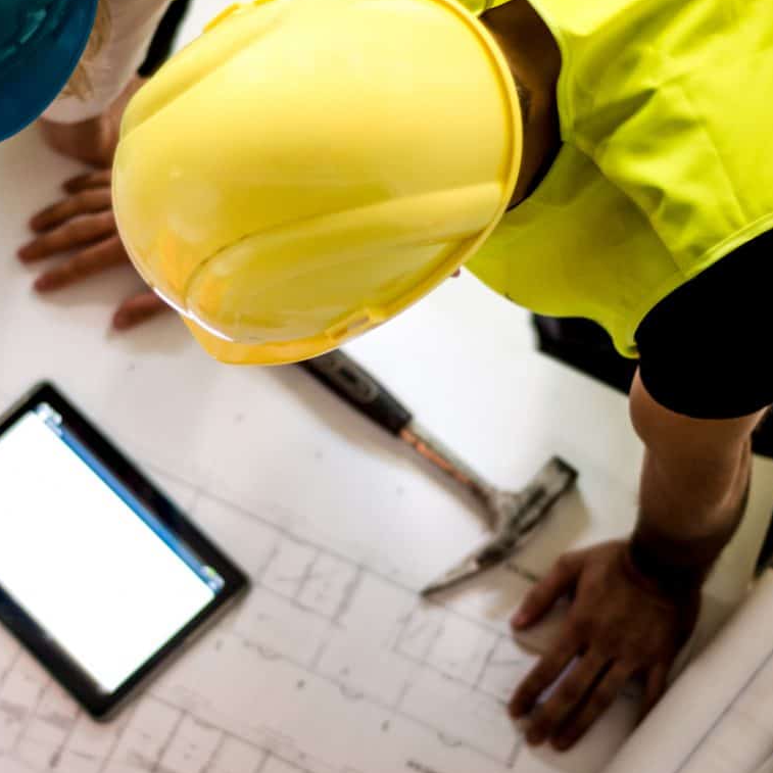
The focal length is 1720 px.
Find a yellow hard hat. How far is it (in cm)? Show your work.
Position in the image: (318, 163)
Edges: (151, 285), (489, 38)
Span in the image = √((489 - 151)² + (285 - 38)²) = 419 px
Actual span ≈ 26.2 cm
Depth = focal length · actual span / span in the image = 1720 · 26.2 / 419 = 107.6 cm
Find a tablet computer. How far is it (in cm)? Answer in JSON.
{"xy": [74, 550], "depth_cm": 148.7}
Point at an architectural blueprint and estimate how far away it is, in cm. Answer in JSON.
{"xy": [287, 684], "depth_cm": 146.6}
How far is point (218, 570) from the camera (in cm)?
148.1
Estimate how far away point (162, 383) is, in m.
1.57
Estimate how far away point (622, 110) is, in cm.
110.3
